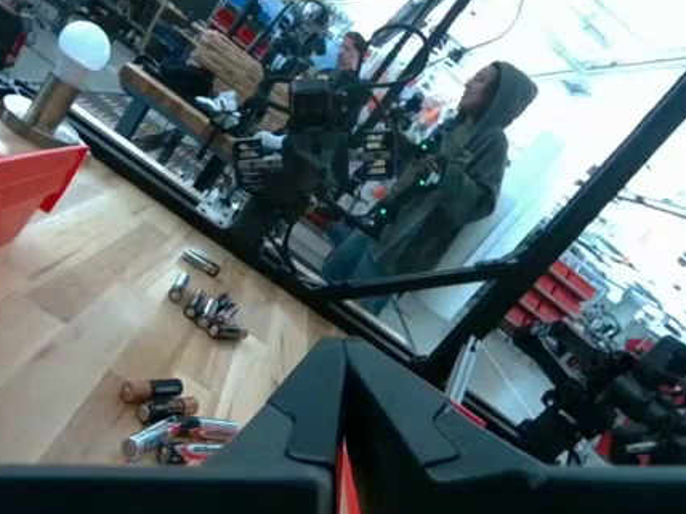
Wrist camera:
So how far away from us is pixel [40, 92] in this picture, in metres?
The depth is 0.611 m.

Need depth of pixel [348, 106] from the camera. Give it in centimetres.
The camera is 63.1 cm from pixel [348, 106].

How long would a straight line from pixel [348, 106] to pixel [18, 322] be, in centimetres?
I'd say 43.5 cm.

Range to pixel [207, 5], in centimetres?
I'd estimate 335.6 cm.

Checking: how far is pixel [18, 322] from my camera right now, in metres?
Roughly 0.338 m from the viewpoint.

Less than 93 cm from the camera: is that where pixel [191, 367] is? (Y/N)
Y

